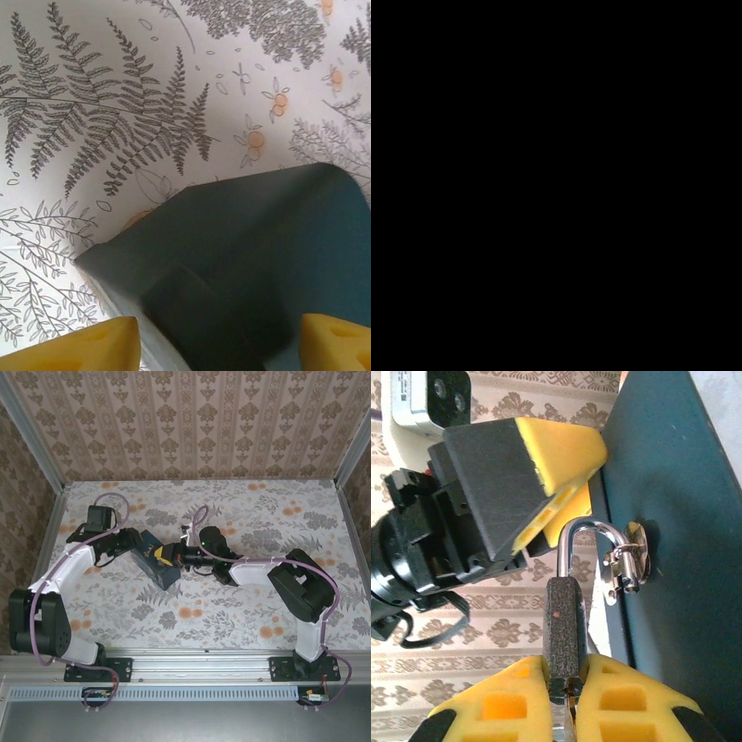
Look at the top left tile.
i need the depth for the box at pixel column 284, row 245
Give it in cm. Roughly 10.2 cm.
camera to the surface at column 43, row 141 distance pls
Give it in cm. Roughly 19.4 cm.
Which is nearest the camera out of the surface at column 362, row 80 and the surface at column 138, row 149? The surface at column 138, row 149.
